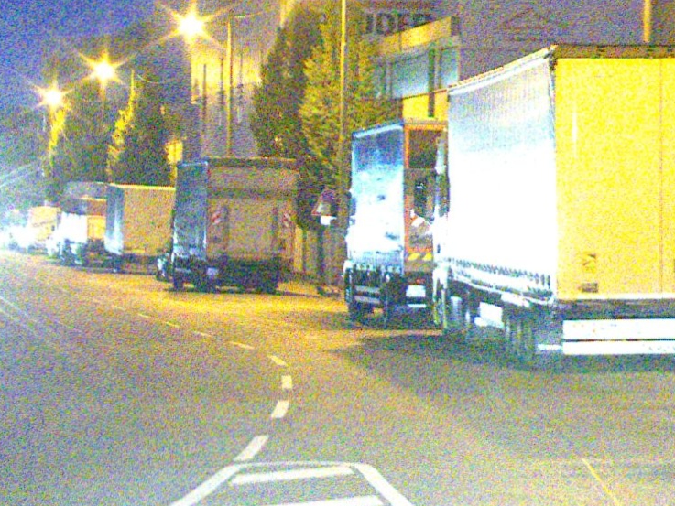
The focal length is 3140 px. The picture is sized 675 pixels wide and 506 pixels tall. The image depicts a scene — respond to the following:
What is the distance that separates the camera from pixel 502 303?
158 feet

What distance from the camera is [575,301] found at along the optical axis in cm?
4011

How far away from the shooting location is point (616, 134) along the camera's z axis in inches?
1478

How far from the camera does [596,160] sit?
37419 millimetres

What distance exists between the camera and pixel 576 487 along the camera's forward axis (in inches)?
790

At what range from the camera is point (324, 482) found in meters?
20.4

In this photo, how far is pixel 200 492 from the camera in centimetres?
1959

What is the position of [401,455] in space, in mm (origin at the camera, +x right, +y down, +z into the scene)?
(464, 1467, 22908)

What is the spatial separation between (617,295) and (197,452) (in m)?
14.7

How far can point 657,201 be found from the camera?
37.6 meters

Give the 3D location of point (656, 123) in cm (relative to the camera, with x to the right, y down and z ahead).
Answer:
(382, -155, 3758)

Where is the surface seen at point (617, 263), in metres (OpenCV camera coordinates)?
(3.36, 0.13, 37.53)

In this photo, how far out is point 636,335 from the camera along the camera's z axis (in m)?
37.7
